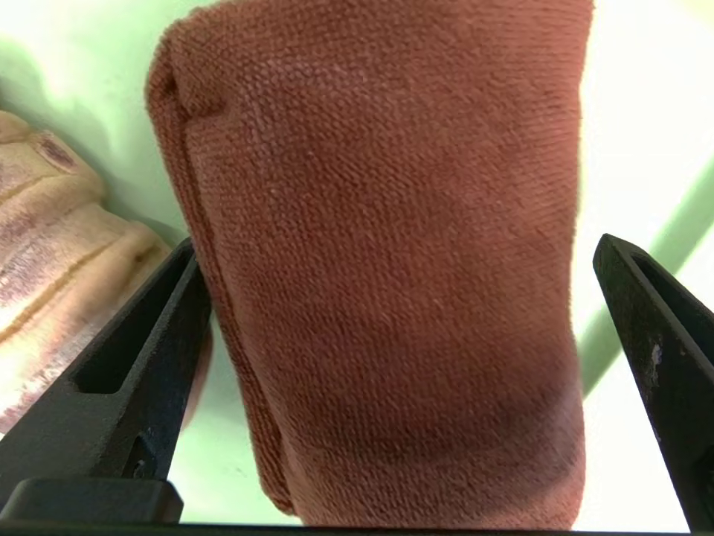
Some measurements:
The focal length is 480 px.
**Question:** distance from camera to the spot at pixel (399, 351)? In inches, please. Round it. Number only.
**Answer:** 3

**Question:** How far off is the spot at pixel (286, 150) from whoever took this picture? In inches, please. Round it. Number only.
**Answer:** 3

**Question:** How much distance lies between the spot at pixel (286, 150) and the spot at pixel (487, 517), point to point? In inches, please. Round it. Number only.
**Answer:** 3

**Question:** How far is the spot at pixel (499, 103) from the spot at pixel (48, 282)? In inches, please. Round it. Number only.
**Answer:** 4

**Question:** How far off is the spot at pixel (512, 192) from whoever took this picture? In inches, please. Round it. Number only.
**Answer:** 3

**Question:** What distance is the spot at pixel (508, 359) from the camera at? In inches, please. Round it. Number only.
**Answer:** 3

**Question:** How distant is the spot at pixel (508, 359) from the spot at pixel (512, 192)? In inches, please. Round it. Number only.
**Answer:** 1

